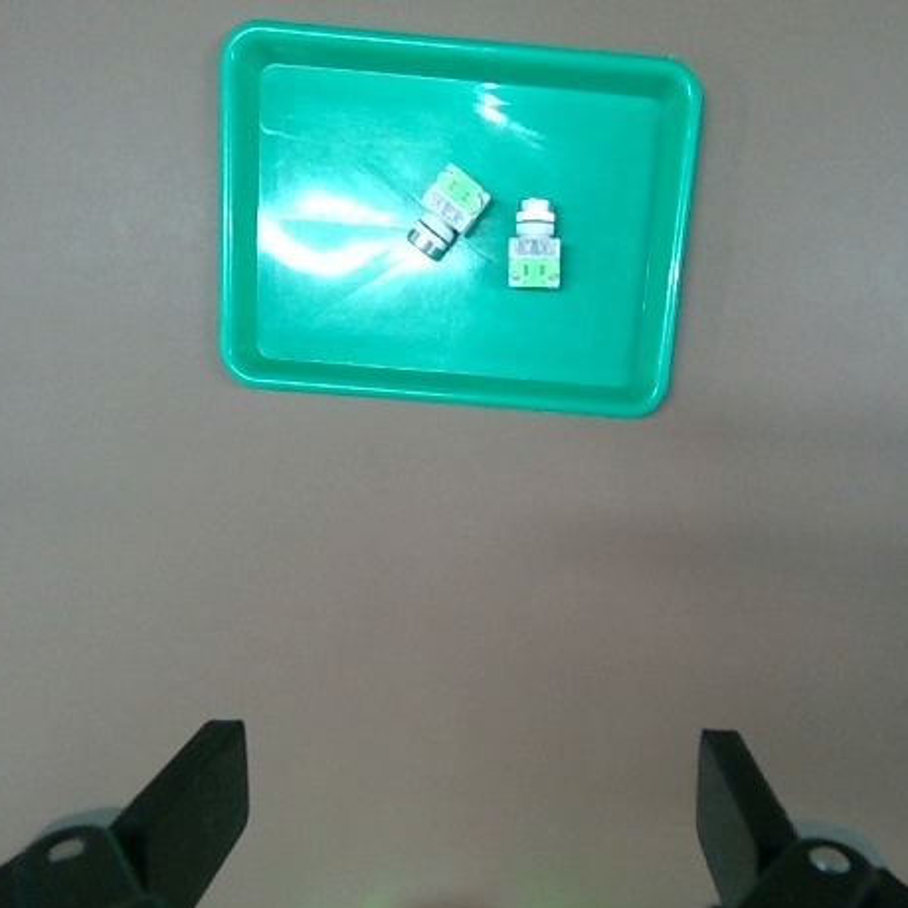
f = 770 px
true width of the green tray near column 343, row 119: 0.34m.
